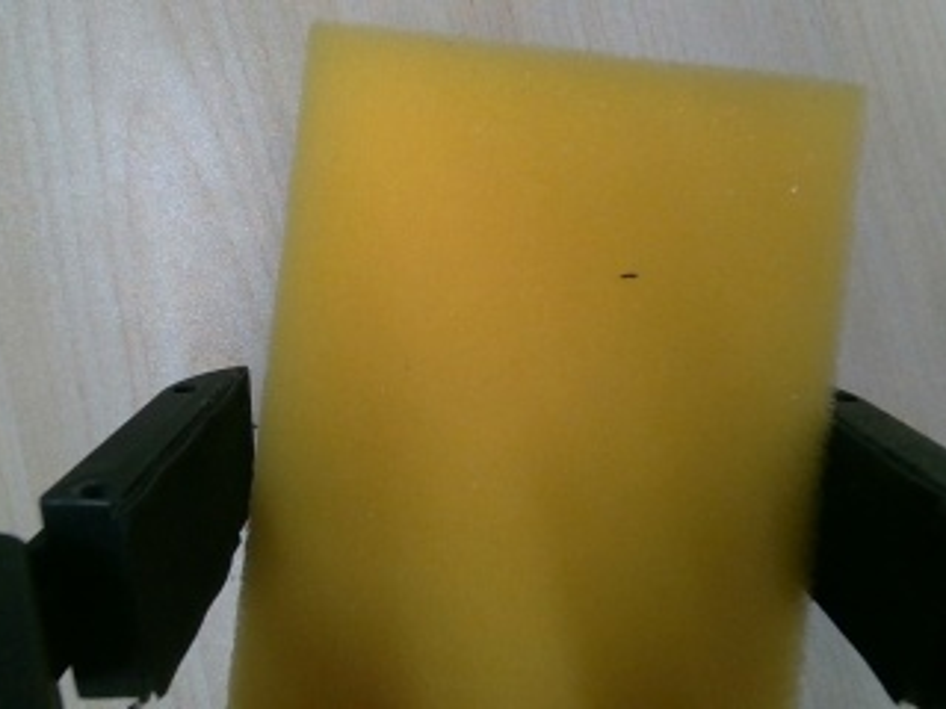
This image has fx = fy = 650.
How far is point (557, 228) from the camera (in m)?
0.067
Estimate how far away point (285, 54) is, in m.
0.113
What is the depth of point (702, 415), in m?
0.066
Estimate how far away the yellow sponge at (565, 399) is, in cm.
6.9
